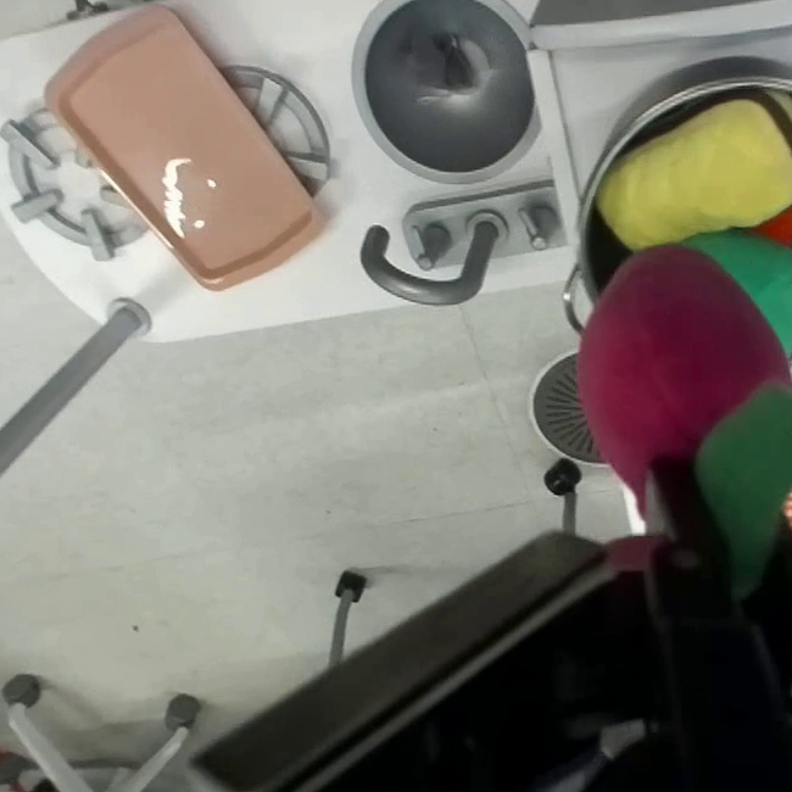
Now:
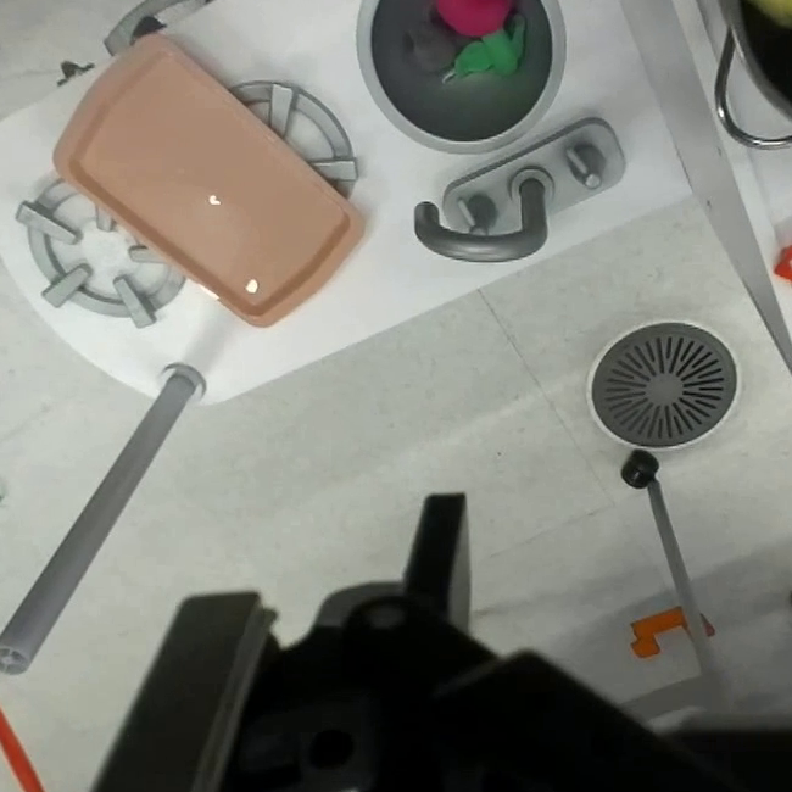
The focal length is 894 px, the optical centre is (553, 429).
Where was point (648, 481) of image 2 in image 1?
[567, 491]
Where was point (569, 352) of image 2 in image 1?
[521, 354]
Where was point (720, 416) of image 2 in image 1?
hidden
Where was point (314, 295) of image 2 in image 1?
[268, 271]
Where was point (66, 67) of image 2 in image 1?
[79, 0]
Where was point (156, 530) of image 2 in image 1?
[94, 419]
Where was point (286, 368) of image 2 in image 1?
[229, 328]
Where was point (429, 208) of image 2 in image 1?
[380, 234]
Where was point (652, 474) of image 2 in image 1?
[572, 485]
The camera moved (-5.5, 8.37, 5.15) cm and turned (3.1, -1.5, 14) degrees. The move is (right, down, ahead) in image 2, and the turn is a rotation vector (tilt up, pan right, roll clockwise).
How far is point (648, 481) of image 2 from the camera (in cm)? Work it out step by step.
Match in image 1: (567, 491)
Lens distortion: small
With the camera's turn undone = (567, 491) rotated by (-3.1, 1.5, -14) degrees = (611, 531)
Disparity in y = 531 - 481 = 50 px
Pixels from centre = 531 - 429 = 102 px
Depth = (focal length × move down - pixels from centre × move ahead) / disparity = (894 × 8.37 - 102 × 5.15) / 50 = (7482.78 - 525.3) / 50 = 6957.48 / 50 = 139.1 cm
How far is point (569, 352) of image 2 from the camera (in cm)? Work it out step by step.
Match in image 1: (521, 354)
Lens distortion: small
With the camera's turn undone = (521, 354) rotated by (-3.1, 1.5, -14) degrees = (533, 409)
Disparity in y = 409 - 352 = 57 px
Pixels from centre = 409 - 429 = -20 px
Depth = (focal length × move down - pixels from centre × move ahead) / disparity = (894 × 8.37 - (-20) × 5.15) / 57 = (7482.78 - (-103)) / 57 = 7585.78 / 57 = 133.1 cm
